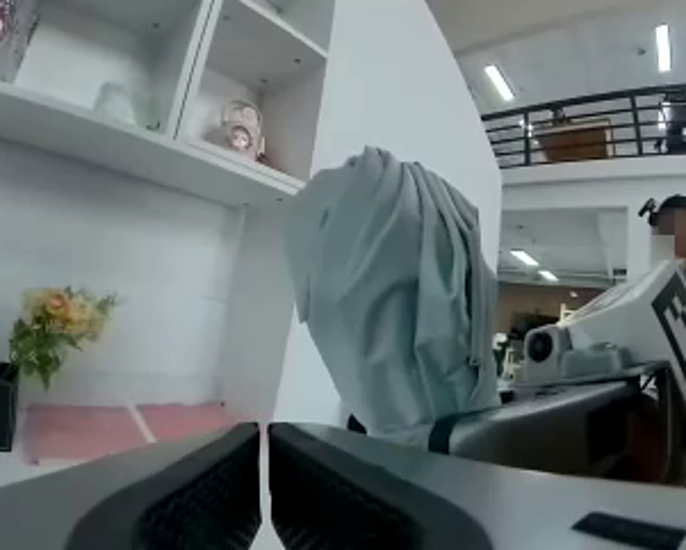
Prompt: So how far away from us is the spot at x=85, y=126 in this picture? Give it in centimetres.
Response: 37 centimetres

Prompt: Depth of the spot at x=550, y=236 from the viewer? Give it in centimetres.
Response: 526 centimetres

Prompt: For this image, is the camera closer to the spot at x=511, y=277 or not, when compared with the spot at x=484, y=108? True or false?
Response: False

